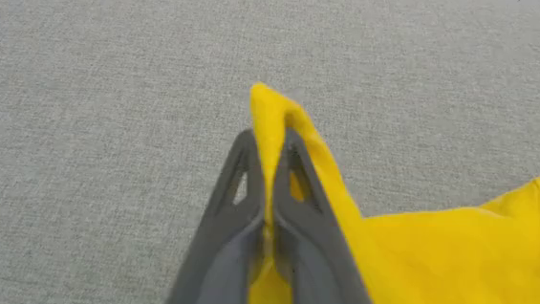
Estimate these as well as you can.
Q: Which one is closer to the lens, the spot at <532, 91> or the spot at <463, 211>, in this image?
A: the spot at <463, 211>
Q: Depth of the spot at <323, 67> from the viewer? Use cm.
A: 26.9 centimeters
Q: Say the depth of the spot at <387, 157>. Use cm.
A: 22.7 centimeters
Q: How far away from the viewer does the spot at <10, 278> sit? Use cm.
A: 17.7 centimeters
Q: What is the distance between the camera and the spot at <482, 55>? Use cm.
A: 29.0 centimeters
Q: Depth reading at the spot at <497, 41>? Use cm.
A: 30.3 centimeters
Q: What is the Euclidean distance between the spot at <10, 278> and the spot at <463, 211>? Use cm.
A: 17.8 centimeters
